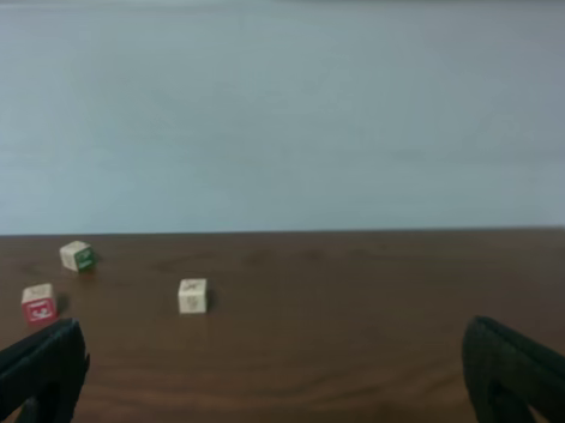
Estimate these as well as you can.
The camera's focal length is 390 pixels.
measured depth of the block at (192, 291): 462 mm
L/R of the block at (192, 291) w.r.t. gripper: Left
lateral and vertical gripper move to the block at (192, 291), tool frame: 91 mm left / 214 mm down
